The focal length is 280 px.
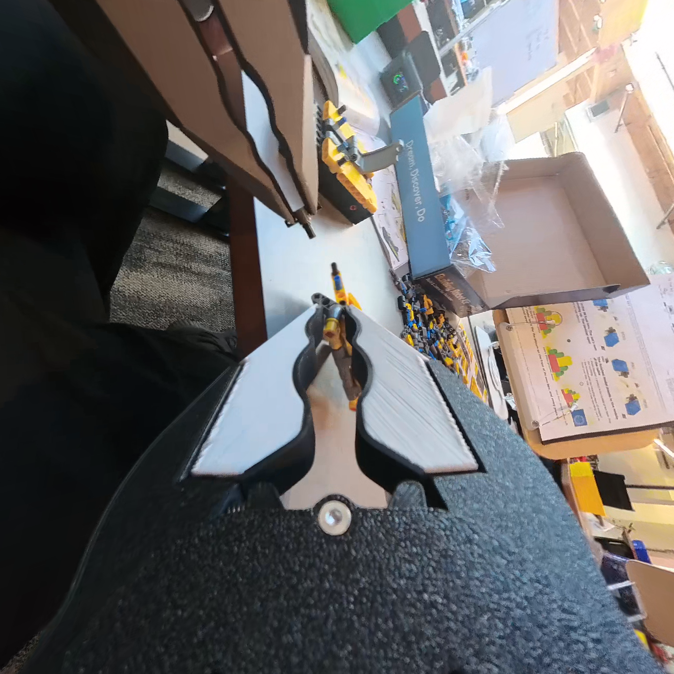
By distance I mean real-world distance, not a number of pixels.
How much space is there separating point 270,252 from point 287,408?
0.139 m

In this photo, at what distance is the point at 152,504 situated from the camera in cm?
5.7

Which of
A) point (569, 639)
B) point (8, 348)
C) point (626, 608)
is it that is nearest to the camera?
point (569, 639)

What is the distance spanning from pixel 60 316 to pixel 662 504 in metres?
7.984

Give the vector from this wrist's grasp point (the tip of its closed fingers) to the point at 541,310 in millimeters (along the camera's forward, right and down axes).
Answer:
(425, 418, -40)

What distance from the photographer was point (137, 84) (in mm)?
112

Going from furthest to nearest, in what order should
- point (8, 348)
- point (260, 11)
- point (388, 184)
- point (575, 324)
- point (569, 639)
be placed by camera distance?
point (575, 324) > point (388, 184) > point (8, 348) > point (260, 11) > point (569, 639)

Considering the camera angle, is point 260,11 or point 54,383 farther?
point 54,383

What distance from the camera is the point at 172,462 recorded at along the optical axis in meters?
0.065

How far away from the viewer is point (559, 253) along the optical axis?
56.5 cm

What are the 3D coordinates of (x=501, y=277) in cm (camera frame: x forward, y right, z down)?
(56.1, 32.6, -11.8)

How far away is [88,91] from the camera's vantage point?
24.7 centimetres

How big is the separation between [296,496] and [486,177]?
0.465 metres

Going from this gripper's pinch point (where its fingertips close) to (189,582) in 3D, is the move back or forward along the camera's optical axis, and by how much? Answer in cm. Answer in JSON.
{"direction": "back", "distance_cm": 10.9}

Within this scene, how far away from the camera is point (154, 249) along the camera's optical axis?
2.640 feet

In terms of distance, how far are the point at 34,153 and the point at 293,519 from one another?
347 mm

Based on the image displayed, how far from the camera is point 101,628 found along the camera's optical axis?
39mm

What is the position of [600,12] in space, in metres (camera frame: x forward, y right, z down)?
(4.421, 4.124, -5.079)

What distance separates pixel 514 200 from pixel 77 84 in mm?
717

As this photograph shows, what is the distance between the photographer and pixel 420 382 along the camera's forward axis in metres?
0.088

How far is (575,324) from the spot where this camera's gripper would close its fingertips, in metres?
0.632

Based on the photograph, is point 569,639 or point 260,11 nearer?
point 569,639

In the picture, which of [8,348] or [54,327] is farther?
[54,327]

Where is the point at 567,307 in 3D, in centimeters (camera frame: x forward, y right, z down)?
(57.1, 46.6, -6.0)

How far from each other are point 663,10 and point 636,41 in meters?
0.353

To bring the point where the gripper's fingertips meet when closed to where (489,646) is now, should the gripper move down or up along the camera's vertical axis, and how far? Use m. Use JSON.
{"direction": "down", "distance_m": 0.056}

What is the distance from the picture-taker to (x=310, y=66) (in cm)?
12.2
